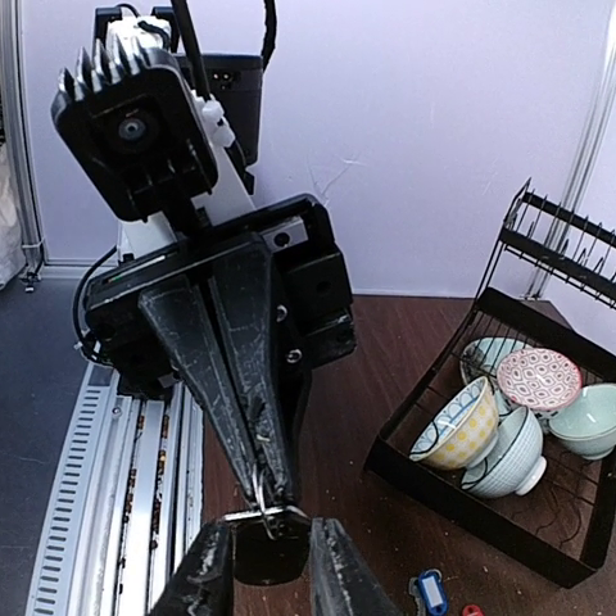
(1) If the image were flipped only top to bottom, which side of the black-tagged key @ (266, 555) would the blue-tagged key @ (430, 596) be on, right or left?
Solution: right
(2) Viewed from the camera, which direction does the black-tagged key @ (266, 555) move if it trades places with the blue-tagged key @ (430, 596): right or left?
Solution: right
